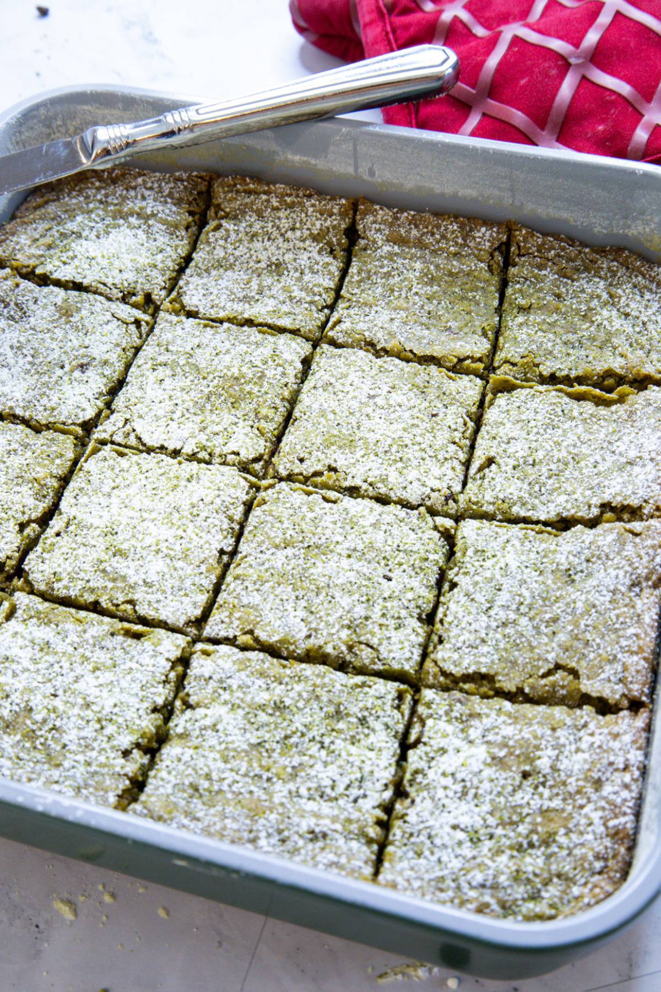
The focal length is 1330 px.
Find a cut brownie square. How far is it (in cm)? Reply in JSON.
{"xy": [281, 758], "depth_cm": 31.8}
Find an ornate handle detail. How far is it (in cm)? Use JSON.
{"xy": [287, 104], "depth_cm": 38.4}
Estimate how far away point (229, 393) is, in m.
0.373
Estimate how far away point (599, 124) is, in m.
0.398
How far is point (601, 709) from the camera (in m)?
0.324
